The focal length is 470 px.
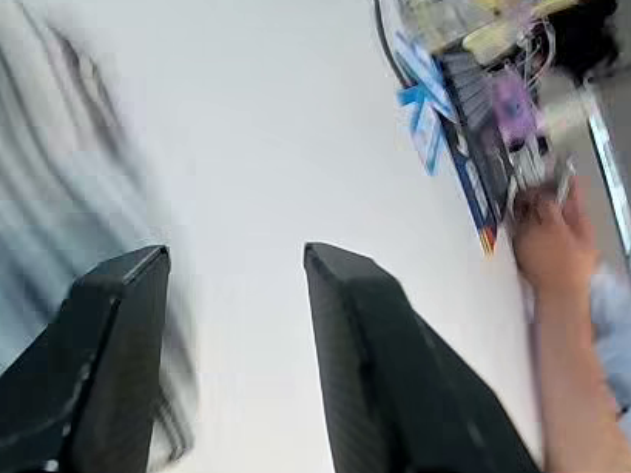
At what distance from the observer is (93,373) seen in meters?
0.057

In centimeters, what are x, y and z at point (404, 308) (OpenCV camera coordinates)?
(1.3, 1.1, 7.2)

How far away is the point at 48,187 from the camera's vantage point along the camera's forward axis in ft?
0.365

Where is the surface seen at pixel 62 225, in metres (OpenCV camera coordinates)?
(-0.065, -0.003, 0.112)

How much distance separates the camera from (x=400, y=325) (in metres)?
0.069

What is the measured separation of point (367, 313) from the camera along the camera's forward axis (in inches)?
2.75

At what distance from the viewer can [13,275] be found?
97 mm

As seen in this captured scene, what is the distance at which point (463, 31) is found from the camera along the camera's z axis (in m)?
0.525

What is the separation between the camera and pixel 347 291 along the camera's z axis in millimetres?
74

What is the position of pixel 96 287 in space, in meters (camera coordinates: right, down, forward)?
(-0.034, 0.008, 0.069)

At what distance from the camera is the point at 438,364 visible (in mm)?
65

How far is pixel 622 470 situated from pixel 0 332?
0.604 m

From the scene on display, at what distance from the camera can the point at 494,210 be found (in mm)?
613
